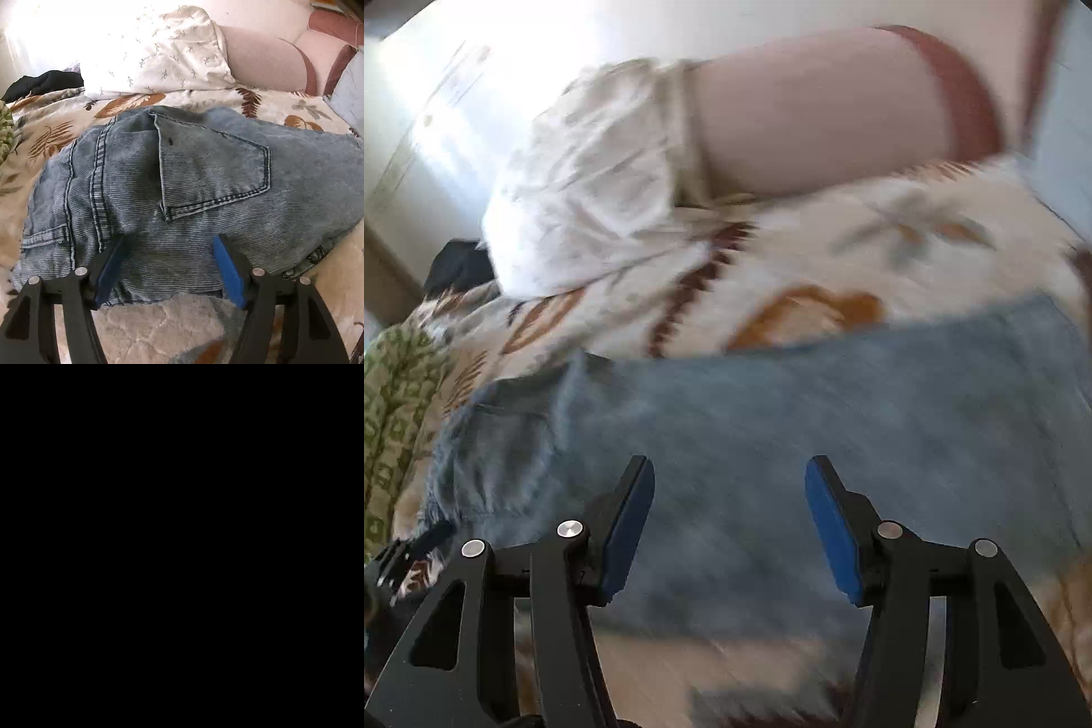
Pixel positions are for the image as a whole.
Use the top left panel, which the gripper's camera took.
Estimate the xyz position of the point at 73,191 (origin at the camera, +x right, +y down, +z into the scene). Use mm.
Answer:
(-80, 6, 108)

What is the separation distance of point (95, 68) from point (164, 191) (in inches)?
15.61

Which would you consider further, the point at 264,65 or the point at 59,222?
the point at 264,65

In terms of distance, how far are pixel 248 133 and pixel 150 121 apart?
11.9 cm

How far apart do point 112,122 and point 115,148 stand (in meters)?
0.049

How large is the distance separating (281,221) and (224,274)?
0.220 ft

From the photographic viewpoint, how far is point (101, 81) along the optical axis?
0.320 metres

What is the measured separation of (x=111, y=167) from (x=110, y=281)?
73mm

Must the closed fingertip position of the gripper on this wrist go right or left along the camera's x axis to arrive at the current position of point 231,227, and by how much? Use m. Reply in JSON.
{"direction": "right", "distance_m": 0.046}

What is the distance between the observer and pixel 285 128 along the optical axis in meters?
0.236

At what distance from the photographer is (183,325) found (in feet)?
0.293

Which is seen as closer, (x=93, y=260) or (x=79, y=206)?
(x=93, y=260)

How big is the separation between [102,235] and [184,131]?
108 mm

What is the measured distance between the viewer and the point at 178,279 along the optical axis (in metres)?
0.095

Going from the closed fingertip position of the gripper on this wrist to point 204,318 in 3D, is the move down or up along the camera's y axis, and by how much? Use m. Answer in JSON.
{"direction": "down", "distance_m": 0.052}

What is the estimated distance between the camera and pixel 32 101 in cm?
31.2

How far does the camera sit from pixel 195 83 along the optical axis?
35.5 centimetres

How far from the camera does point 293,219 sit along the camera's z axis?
118 millimetres

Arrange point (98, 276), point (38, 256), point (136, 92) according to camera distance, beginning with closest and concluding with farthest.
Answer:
point (98, 276)
point (38, 256)
point (136, 92)

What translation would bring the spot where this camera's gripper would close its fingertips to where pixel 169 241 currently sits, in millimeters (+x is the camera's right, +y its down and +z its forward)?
(4, -5, -23)

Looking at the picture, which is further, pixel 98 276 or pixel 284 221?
pixel 284 221

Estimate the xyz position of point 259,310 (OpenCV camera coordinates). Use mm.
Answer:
(31, 47, 47)

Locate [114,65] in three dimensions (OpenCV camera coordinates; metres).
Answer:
(-0.147, -0.271, 0.305)

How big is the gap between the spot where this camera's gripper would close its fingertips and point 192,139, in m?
0.084

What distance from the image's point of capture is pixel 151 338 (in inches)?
3.16

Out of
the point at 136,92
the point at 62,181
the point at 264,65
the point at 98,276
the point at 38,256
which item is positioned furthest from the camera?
the point at 264,65

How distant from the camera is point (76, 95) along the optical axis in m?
0.359
